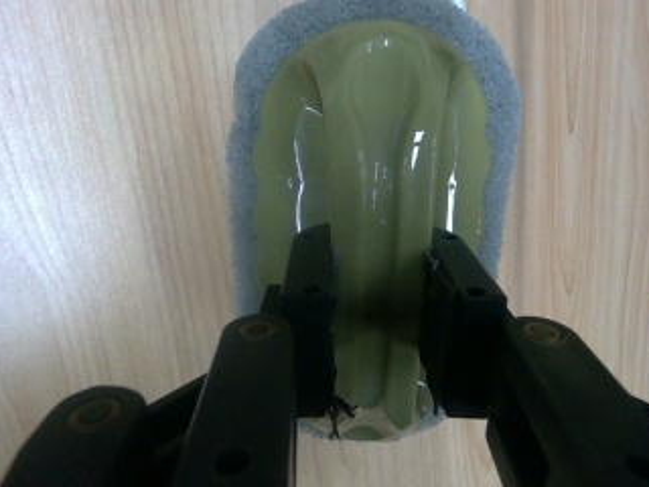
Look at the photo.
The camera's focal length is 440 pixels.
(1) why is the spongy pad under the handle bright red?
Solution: It isn't red, the pad is bluish grey.
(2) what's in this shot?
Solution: A black two-jaw gripper is holding the glossy green handle of a scrubber with a grey sponge pad, over a light wood-grain surface.
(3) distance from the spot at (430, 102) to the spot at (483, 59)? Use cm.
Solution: 4.1 centimetres.
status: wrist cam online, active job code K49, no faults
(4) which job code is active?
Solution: Job code K49
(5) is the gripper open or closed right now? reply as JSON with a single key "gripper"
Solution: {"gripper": "closed around an object"}
